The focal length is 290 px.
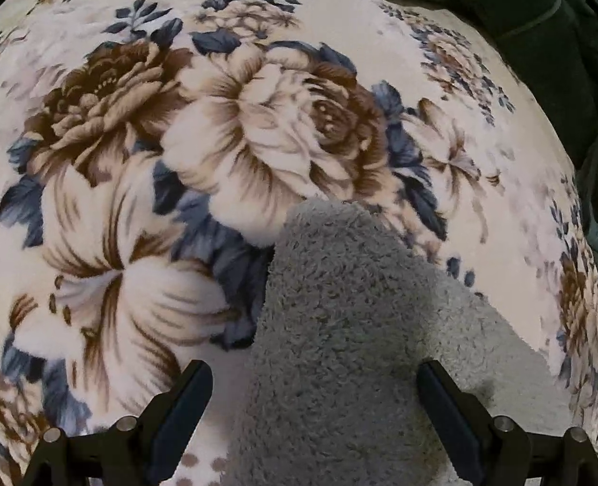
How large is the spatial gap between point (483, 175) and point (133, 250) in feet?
1.02

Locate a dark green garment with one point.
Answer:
(550, 28)

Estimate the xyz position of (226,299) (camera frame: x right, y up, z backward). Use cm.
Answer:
(-4.2, -3.2, -16.3)

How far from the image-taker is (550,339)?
0.23 m

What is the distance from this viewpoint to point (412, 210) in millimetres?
212

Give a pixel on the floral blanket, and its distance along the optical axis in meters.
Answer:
(167, 148), 0.175 meters

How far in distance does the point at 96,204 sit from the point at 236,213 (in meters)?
0.09

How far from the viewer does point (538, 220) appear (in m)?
0.27

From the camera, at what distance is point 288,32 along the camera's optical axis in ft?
0.77

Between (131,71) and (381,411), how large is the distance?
11.09 inches

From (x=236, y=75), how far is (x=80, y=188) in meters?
0.14

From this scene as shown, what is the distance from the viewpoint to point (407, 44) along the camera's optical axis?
11.13 inches

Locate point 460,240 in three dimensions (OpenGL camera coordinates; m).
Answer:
(0.135, 0.005, -0.219)

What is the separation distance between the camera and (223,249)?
170 mm

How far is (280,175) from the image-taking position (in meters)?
0.19

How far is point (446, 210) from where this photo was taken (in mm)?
223

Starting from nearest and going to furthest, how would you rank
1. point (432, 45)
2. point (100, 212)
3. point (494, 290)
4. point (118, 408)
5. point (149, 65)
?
1. point (118, 408)
2. point (100, 212)
3. point (149, 65)
4. point (494, 290)
5. point (432, 45)

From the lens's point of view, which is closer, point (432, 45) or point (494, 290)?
point (494, 290)

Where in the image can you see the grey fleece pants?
(339, 339)

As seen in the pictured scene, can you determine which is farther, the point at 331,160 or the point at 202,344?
the point at 331,160
